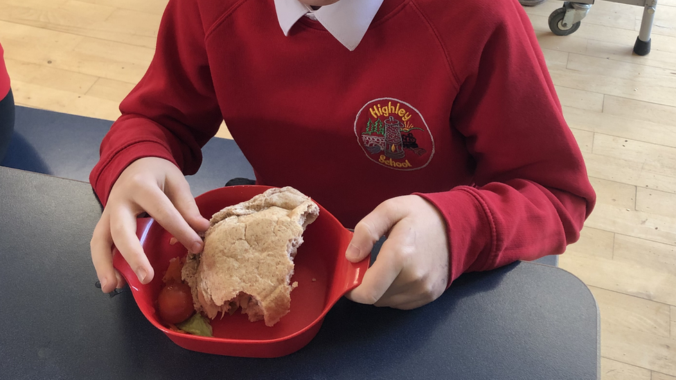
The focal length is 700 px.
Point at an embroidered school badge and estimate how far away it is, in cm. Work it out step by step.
Location: (394, 134)
Opposite edges: (360, 109), (429, 160)
Span in pixels = sqrt((429 - 360)^2 + (160 - 109)^2) = 86 px
Actual span ≈ 7.7 cm
Distance = focal length * actual span / span in pixels = 700 * 7.7 / 86 = 62.7 cm
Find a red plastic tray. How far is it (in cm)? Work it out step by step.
Location: (237, 329)
Opposite edges: (125, 279), (356, 285)
Span in pixels = sqrt((356 - 125)^2 + (285 - 279)^2) = 231 px
Actual span ≈ 17.6 cm
Distance = focal length * actual span / span in pixels = 700 * 17.6 / 231 = 53.3 cm
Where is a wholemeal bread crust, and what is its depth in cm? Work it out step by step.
Location: (251, 256)
Opposite edges: (208, 315), (298, 191)
Span in pixels = sqrt((298 - 208)^2 + (315 - 191)^2) = 153 px
Actual span ≈ 11.5 cm
Distance = focal length * actual span / span in pixels = 700 * 11.5 / 153 = 52.6 cm
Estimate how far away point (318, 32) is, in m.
0.592
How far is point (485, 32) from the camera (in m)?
0.547
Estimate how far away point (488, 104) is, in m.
0.576
